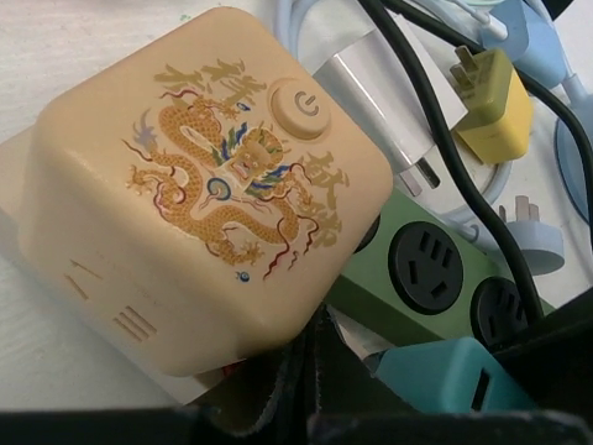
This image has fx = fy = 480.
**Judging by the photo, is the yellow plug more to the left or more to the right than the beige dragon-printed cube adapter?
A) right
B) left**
A

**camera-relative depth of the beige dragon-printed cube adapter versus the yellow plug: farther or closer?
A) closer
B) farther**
A

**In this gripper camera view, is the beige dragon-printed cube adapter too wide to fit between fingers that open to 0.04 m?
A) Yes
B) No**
A

